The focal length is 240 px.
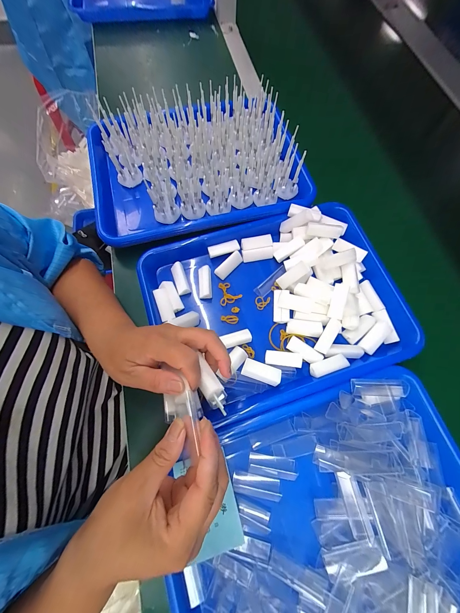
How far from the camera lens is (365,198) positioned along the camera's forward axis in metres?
1.06

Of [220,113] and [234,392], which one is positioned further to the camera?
[220,113]

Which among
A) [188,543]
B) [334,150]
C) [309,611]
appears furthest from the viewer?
[334,150]

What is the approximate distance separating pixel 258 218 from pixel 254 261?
0.07 metres

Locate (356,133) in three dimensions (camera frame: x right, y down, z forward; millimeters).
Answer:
(434, -594, 809)

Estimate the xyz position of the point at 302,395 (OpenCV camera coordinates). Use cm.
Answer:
(8.8, 10.9, 28.8)

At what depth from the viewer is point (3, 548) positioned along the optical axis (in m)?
0.16

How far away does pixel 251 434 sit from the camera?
0.28 m

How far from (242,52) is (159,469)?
0.79 meters

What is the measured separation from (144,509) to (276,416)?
173 millimetres

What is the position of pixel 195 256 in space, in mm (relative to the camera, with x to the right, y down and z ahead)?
(-53, -76, 356)

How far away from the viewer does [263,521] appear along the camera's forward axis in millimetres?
245

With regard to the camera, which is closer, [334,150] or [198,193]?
[198,193]

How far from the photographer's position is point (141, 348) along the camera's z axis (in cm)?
21.3

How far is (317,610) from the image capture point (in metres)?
0.22

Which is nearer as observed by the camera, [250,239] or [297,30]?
[250,239]

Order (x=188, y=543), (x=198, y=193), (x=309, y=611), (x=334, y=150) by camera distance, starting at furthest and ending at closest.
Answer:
(x=334, y=150) > (x=198, y=193) > (x=309, y=611) > (x=188, y=543)

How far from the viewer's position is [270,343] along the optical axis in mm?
320

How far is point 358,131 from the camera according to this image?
0.80m

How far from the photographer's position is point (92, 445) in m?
0.27

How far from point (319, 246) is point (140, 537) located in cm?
35.3

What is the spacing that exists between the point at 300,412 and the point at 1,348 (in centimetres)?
30.2

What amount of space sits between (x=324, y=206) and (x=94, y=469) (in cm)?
46.2
